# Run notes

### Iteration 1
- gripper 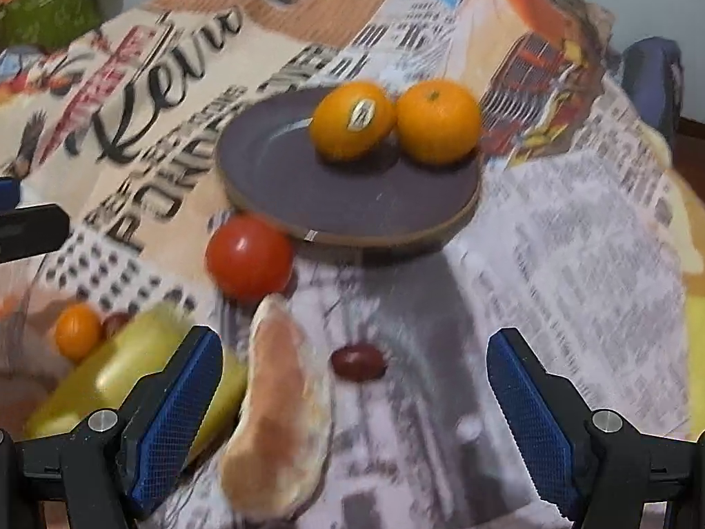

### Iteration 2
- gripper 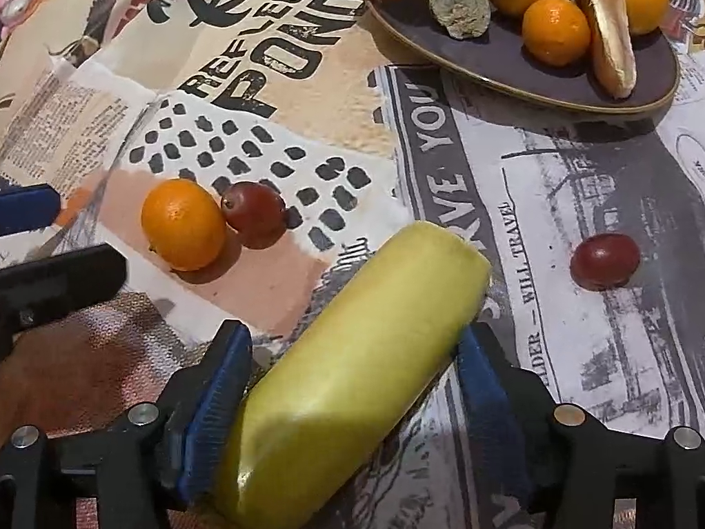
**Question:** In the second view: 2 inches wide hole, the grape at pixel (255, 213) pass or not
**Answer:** yes

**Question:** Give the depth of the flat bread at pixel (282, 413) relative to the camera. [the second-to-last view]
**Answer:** 6.6 inches from the camera.

